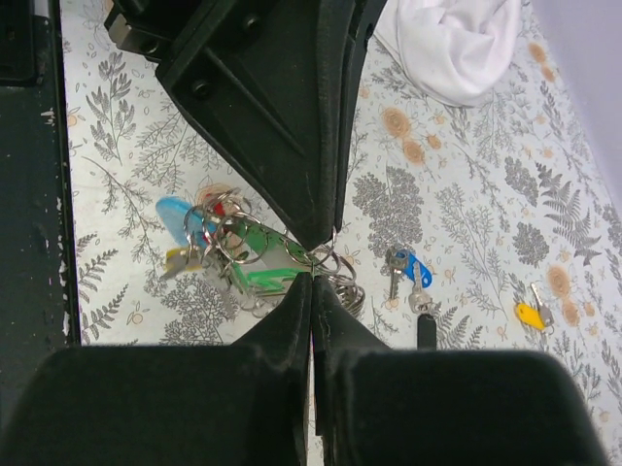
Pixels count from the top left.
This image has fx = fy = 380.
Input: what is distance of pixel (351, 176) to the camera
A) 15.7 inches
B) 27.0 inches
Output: A
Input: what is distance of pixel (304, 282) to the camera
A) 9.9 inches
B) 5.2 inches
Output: B
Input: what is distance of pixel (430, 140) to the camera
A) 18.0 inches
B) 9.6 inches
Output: A
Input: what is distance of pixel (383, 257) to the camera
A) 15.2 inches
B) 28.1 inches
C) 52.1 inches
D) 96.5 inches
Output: A
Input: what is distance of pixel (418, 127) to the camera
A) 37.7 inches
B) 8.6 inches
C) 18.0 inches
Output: C
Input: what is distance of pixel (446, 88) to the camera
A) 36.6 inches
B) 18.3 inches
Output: B
